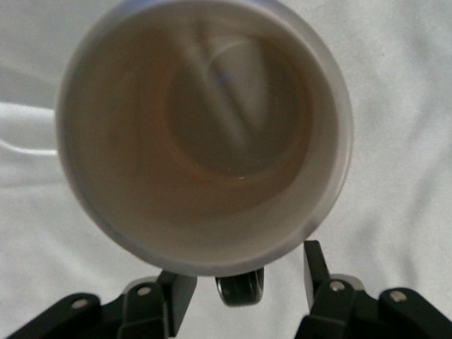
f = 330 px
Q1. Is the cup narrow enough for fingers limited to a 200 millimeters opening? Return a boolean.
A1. true

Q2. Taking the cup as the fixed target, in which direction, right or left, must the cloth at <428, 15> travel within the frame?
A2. left

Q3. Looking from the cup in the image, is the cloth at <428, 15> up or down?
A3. up

